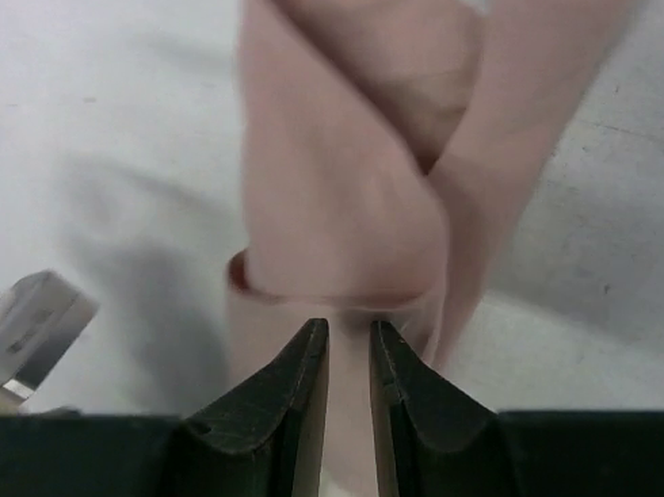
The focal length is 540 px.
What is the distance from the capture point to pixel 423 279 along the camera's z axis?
15.5 centimetres

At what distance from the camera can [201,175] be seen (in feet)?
0.698

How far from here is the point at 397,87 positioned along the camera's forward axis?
0.517 ft

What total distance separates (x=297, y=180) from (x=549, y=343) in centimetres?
9.7

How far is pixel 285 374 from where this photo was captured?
100 mm

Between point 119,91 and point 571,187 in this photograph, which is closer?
point 571,187

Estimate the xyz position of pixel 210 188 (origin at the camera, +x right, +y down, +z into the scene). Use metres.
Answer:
(-0.048, -0.024, 0.213)

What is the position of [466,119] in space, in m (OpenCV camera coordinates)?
(0.037, -0.035, 0.146)

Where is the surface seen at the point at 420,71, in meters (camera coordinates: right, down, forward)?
(0.026, -0.051, 0.154)

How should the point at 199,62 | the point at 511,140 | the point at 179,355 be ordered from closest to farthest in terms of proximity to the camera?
the point at 511,140 < the point at 199,62 < the point at 179,355

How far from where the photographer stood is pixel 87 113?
0.229 metres

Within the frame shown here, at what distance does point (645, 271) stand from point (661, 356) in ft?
0.092

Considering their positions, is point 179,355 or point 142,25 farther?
point 179,355

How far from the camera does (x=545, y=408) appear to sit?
185mm

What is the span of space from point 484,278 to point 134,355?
18.6 centimetres

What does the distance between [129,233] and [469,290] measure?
0.510ft

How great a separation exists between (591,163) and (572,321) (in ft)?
0.165

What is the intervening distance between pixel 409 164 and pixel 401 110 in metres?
0.020

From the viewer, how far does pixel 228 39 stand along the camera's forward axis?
0.187 metres

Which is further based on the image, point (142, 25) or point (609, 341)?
point (142, 25)

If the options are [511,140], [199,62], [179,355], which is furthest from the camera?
[179,355]

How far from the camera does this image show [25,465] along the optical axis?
1.29 inches

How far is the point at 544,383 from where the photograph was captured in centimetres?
17.7
